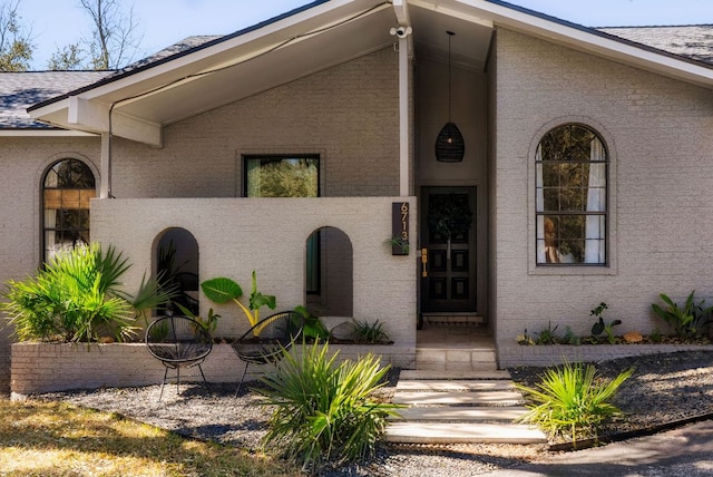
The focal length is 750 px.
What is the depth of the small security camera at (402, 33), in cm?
1024.2
